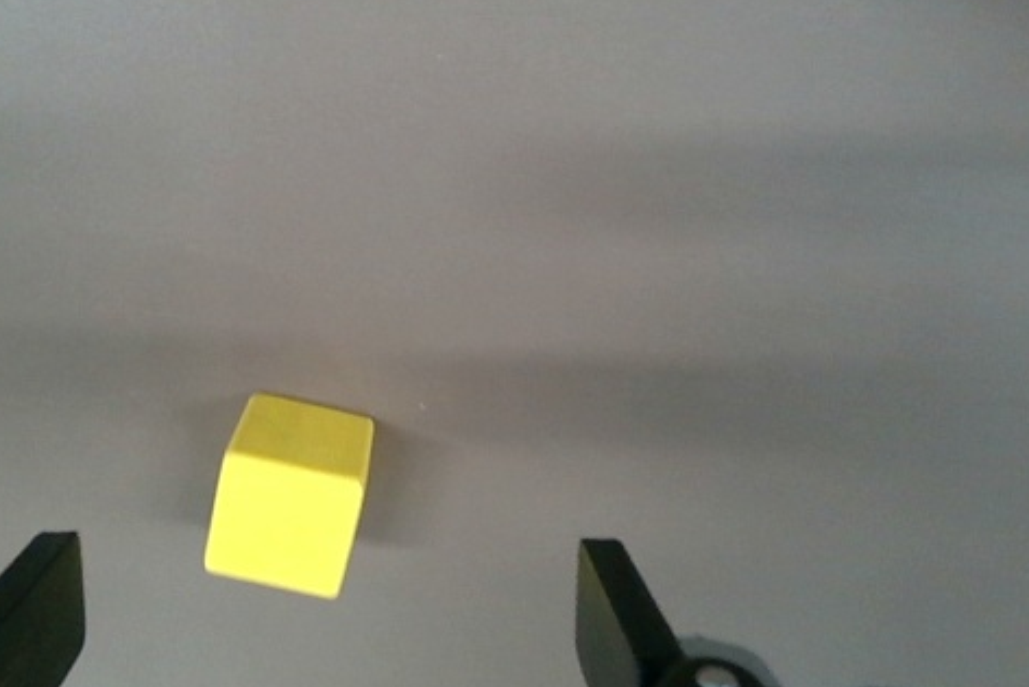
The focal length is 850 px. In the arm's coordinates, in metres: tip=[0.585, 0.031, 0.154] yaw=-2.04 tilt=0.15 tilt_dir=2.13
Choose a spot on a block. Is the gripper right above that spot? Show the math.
Block: pixel (293, 491)
Spot straight below the gripper: (394, 305)
Gap right in the picture ≈ -0.033 m
Gap up in the picture ≈ -0.053 m
Picture right, in the arm's axes = (cos(yaw), sin(yaw)) = (cos(-2.04), sin(-2.04)) = (-0.452, -0.892)
Picture up, in the arm's axes = (-sin(yaw), cos(yaw)) = (0.892, -0.452)
Move = gap right × picture right + gap up × picture up = -0.033 × (-0.452, -0.892) + (-0.053) × (0.892, -0.452) = (-0.032, 0.053) m
Target = tip + move = (0.585, 0.031) + (-0.032, 0.053) = (0.553, 0.084) m
Distance to move = √((-0.032)² + 0.053²) = 0.062 m
Lined up (within 0.02 m)? 0.062 ≥ 0.02, so no
